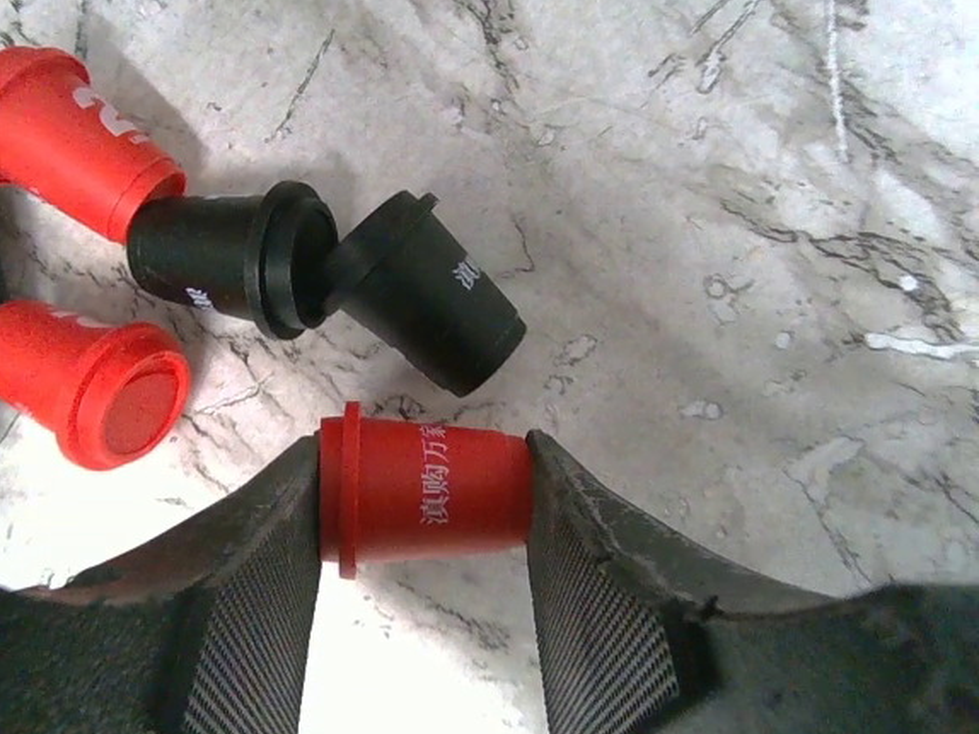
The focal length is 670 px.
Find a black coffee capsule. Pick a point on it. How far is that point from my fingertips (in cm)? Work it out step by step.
Where the fingertips would meet: at (411, 453), depth ≈ 14.9 cm
Black coffee capsule: at (405, 279), depth ≈ 14.1 cm
Ahead = object depth − fingertip depth = 14.1 − 14.9 = -0.8 cm
Right of the fingertips ≈ -0.1 cm
Down from the fingertips ≈ -3.8 cm
Distance = √(ahead² + right² + down²) = √((-0.8)² + (-0.1)² + (-3.8)²) = 3.9 cm
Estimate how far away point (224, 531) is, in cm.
9.0
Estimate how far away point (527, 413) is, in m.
0.170
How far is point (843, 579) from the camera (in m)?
0.164
